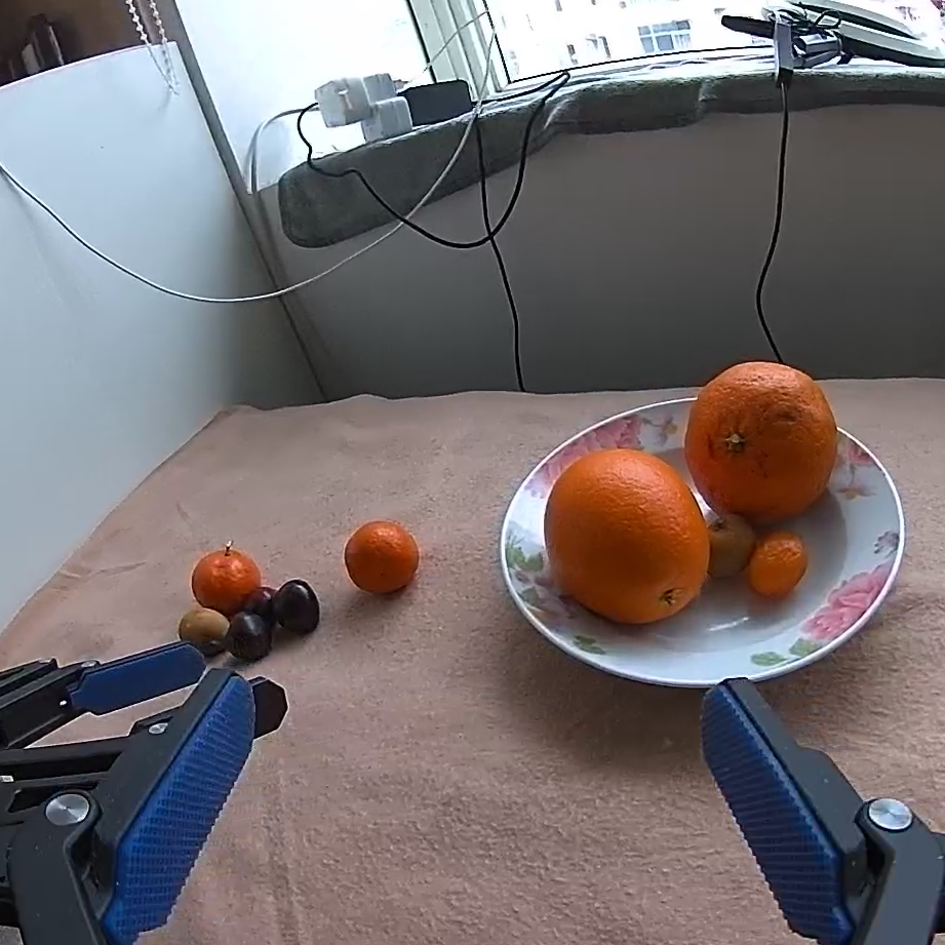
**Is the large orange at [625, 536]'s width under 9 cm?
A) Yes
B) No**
A

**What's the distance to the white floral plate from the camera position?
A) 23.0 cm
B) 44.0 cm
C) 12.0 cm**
A

